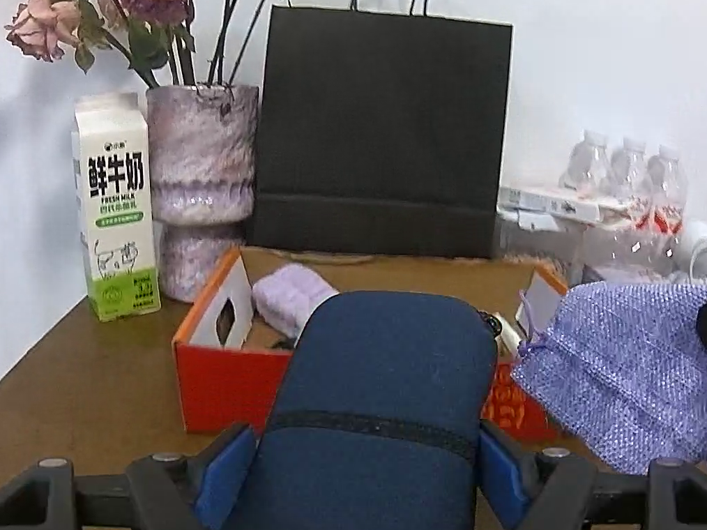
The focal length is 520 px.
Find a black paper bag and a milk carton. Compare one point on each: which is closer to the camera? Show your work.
Black paper bag: at (383, 112), depth ≈ 50.4 cm
Milk carton: at (111, 138), depth ≈ 45.0 cm
Depths: 45.0 < 50.4
Closer: milk carton
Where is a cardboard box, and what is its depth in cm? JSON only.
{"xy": [227, 365], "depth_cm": 32.6}
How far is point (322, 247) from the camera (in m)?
0.547
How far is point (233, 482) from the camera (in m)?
0.122
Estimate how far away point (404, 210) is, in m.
0.537
